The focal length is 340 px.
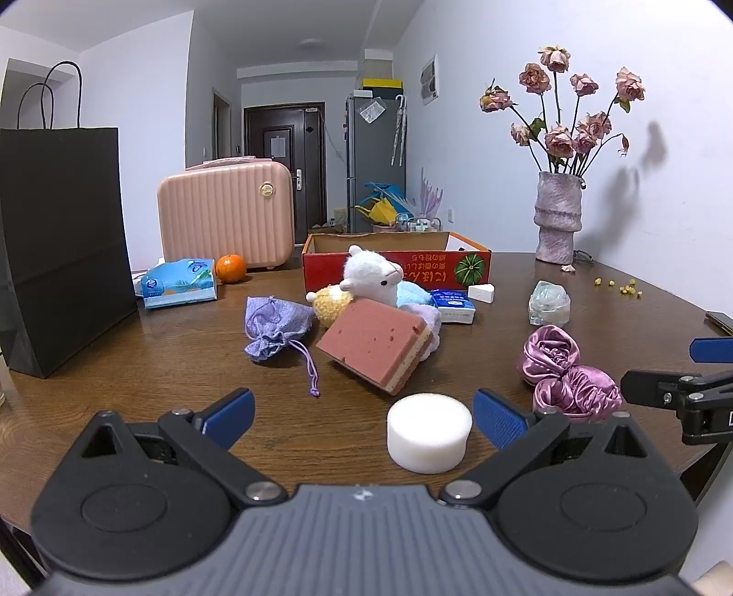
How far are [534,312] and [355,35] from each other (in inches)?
155.53

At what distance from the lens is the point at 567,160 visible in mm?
687

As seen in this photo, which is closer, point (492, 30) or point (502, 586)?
point (502, 586)

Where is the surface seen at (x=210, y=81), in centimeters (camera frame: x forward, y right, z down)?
(271.3, -159.4, -232.5)

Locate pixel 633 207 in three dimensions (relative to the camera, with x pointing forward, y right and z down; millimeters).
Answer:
(686, 726, -267)

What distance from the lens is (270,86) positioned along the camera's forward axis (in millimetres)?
4012

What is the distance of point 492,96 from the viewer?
571 mm

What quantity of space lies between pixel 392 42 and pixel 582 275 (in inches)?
140.27

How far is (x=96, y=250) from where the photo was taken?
398mm

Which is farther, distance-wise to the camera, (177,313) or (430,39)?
(430,39)

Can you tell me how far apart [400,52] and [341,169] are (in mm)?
2085

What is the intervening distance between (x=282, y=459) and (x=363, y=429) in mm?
69

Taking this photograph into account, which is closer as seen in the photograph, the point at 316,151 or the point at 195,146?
the point at 195,146

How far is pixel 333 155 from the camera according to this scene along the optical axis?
4579mm

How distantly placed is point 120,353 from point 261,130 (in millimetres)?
4840

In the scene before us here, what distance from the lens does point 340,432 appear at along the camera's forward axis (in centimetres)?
25.9

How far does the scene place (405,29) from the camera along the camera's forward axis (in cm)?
254.8

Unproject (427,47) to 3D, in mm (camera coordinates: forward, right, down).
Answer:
(2083, 486, -2022)

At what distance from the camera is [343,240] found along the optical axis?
0.760m

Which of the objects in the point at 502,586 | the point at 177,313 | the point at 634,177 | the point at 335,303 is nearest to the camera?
the point at 502,586

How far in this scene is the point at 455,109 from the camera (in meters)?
1.804

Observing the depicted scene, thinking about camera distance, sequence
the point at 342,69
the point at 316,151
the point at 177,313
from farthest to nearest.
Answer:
the point at 316,151 > the point at 342,69 > the point at 177,313

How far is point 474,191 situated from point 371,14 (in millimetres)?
2358
